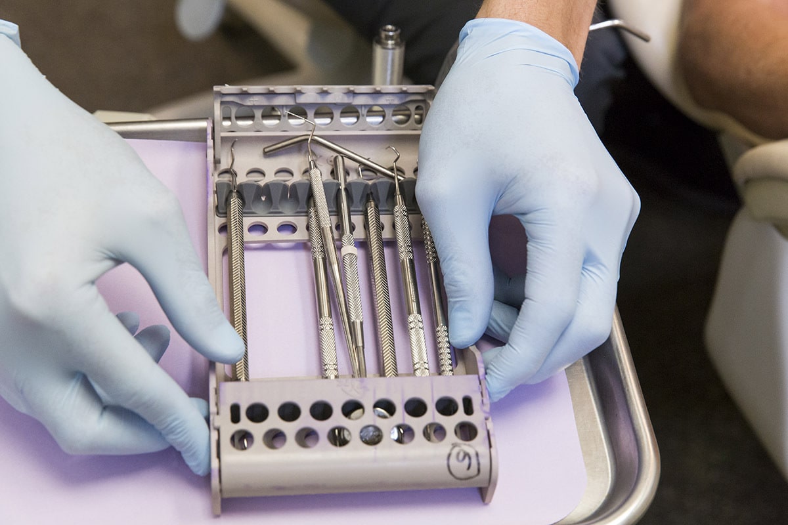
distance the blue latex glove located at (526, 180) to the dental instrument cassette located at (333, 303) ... 10.1 cm
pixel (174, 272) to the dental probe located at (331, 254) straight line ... 7.6 cm
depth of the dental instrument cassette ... 51.5 cm
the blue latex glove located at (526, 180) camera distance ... 51.2 cm
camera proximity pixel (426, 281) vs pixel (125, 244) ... pixel (125, 244)
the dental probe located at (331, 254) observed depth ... 51.4 cm
